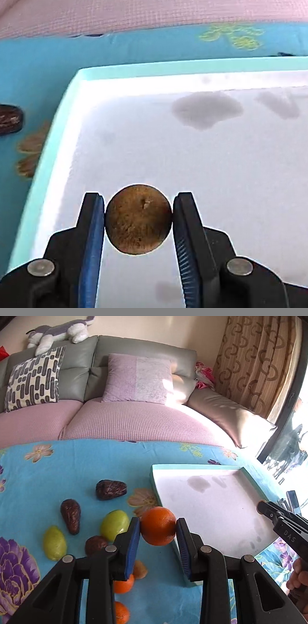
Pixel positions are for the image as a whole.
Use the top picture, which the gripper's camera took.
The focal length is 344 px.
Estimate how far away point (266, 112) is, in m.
0.279
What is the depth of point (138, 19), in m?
0.479
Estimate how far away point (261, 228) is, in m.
0.195
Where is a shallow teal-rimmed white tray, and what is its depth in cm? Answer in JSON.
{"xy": [248, 67], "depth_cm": 29.9}
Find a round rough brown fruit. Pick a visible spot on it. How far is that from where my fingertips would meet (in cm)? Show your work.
Where the fingertips would meet: at (137, 209), depth ~ 12.9 cm
Round rough brown fruit: at (139, 219), depth ~ 11.5 cm
Forward = object depth - fingertip depth = 11.5 - 12.9 = -1.4 cm
Right of the fingertips ~ 0.1 cm
Down from the fingertips ~ 0.0 cm
Distance = sqrt(forward**2 + right**2 + down**2) = sqrt((-1.4)**2 + 0.1**2 + 0.0**2) = 1.4 cm
